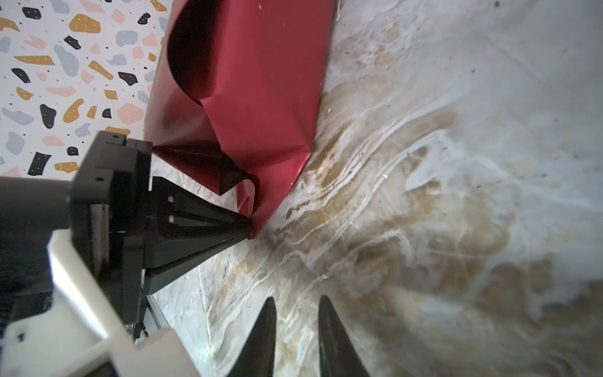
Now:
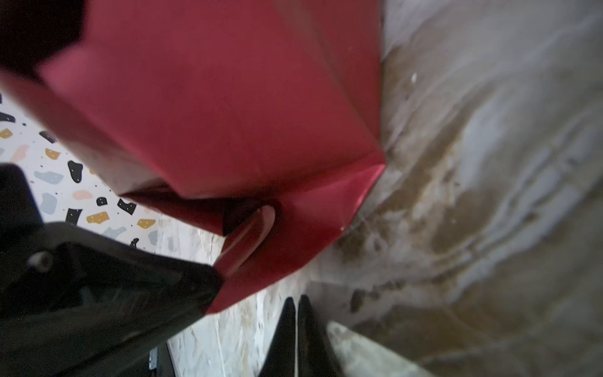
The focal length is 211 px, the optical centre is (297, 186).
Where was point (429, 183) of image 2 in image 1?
[325, 158]
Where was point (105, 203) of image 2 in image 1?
[76, 153]
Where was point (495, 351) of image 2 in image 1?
[332, 220]
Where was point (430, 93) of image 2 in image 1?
[333, 119]
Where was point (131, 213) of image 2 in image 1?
hidden
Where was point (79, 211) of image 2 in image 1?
[47, 157]
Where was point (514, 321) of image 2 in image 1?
[339, 209]
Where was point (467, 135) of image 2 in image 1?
[340, 140]
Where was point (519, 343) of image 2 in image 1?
[338, 216]
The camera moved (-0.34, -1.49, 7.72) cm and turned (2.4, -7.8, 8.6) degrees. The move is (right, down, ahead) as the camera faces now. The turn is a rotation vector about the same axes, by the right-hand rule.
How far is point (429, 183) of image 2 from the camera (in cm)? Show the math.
Match in image 1: (325, 158)
Lens distortion: small
Without the rotation = (325, 158) rotated by (-2.4, 7.8, -8.6) degrees = (351, 160)
Disparity in x = 351 − 429 = -78 px
Pixels from centre = 351 − 297 = 54 px
Depth = (focal length × move right − pixels from centre × move ahead) ÷ disparity = (211 × (-0.34) − 54 × 7.72) ÷ (-78) = (-71.74 − 416.88) ÷ (-78) = -488.62 ÷ (-78) = 6.3 cm
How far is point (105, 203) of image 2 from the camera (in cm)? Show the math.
Match in image 1: (76, 153)
Lens distortion: small
Without the rotation = (76, 153) rotated by (-2.4, 7.8, -8.6) degrees = (128, 193)
Disparity in x = 128 − 105 = 23 px
Pixels from centre = 128 − 297 = -169 px
Depth = (focal length × move right − pixels from centre × move ahead) ÷ disparity = (211 × (-0.34) − (-169) × 7.72) ÷ 23 = (-71.74 − (-1304.68)) ÷ 23 = 1232.94 ÷ 23 = 53.6 cm
